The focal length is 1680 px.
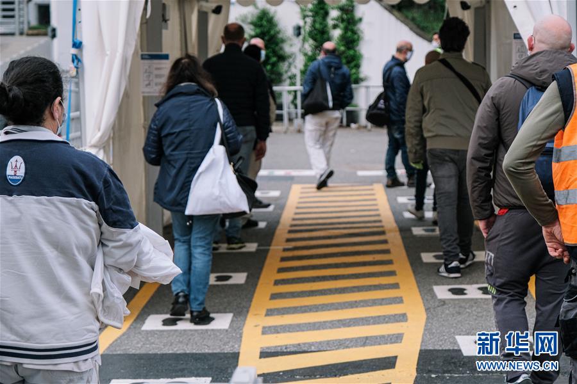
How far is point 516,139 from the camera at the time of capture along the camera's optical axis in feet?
22.8

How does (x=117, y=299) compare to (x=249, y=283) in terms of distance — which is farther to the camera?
(x=249, y=283)

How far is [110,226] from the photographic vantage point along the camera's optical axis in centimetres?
594

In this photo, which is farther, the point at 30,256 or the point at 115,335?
the point at 115,335

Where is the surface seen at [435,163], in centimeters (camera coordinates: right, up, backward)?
(123, 24, -1397)

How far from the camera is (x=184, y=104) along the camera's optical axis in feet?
38.3

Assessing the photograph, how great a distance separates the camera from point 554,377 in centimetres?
827

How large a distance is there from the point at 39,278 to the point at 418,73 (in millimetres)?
8772

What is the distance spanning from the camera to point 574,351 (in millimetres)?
6449

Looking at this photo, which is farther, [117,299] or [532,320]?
[532,320]

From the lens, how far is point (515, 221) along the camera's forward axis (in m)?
8.41

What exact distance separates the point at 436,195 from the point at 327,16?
33.9 m

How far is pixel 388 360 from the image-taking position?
10336mm

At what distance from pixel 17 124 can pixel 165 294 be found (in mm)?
8027

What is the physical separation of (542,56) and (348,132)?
108 ft

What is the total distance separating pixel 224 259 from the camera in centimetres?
1617

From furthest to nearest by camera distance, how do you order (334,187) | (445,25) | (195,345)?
(334,187)
(445,25)
(195,345)

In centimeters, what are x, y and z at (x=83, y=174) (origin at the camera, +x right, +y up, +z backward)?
(-71, 6, -579)

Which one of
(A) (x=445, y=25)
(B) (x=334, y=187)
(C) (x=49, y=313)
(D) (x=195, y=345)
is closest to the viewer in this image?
(C) (x=49, y=313)

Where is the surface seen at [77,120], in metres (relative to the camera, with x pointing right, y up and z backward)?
(-2.19, 0.74, -17.42)

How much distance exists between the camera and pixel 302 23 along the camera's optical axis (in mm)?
48687

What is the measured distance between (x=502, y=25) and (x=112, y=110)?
5315mm

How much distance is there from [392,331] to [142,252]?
5.50m
